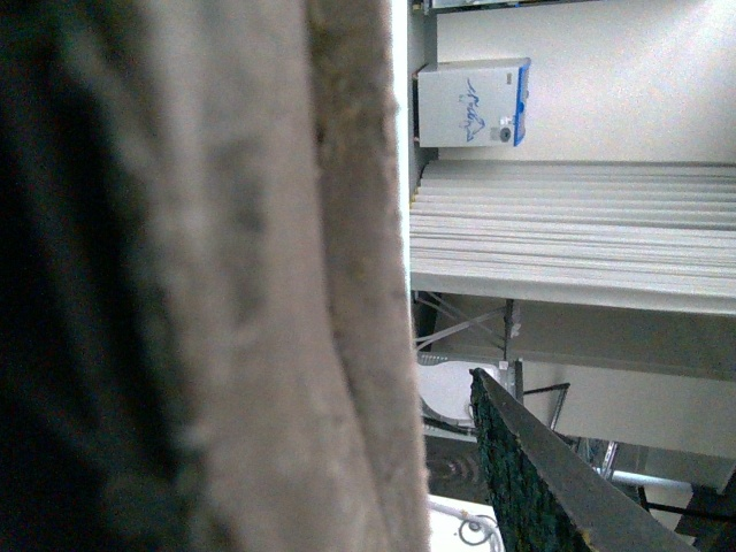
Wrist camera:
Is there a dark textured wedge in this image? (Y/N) Y
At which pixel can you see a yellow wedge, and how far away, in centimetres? The camera can't see the yellow wedge from here.
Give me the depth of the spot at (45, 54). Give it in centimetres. Its depth is about 7.7 centimeters.
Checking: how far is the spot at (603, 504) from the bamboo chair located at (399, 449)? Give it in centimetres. This photo doesn't show any bamboo chair.
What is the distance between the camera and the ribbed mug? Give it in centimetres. I don't see any ribbed mug in this image.
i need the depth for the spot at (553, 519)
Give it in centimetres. Maybe 6.7 centimeters.
